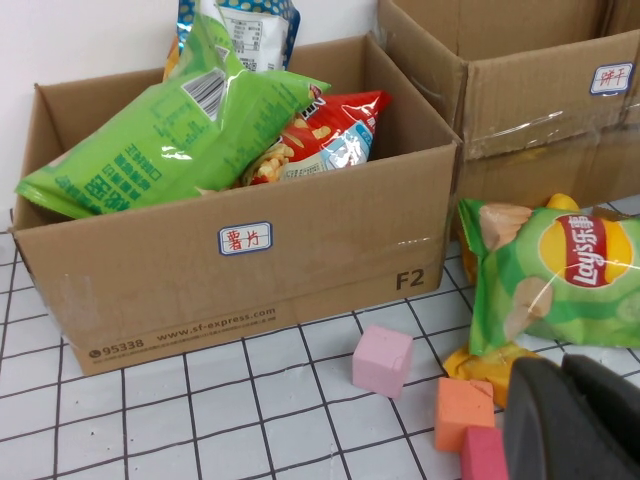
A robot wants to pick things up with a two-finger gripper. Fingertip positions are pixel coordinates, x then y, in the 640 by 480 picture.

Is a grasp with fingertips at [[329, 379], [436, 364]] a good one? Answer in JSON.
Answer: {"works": true}

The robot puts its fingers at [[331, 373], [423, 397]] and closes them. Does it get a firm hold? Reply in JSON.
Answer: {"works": true}

